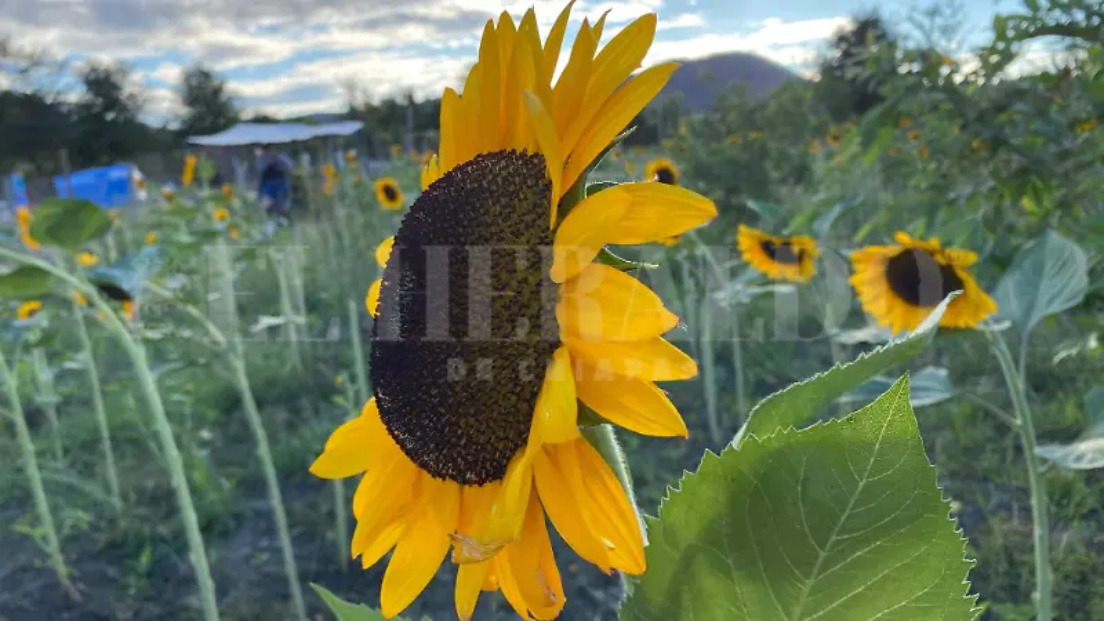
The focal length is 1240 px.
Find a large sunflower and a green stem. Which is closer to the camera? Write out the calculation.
Large sunflower: pixel (918, 283), depth ≈ 153.3 cm
Green stem: pixel (98, 409), depth ≈ 200.5 cm
Comparison: 153.3 < 200.5
Closer: large sunflower
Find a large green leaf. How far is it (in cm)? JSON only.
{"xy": [835, 381], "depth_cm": 76.0}
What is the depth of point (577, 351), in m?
0.787
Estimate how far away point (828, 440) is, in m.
0.733
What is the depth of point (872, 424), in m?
0.730
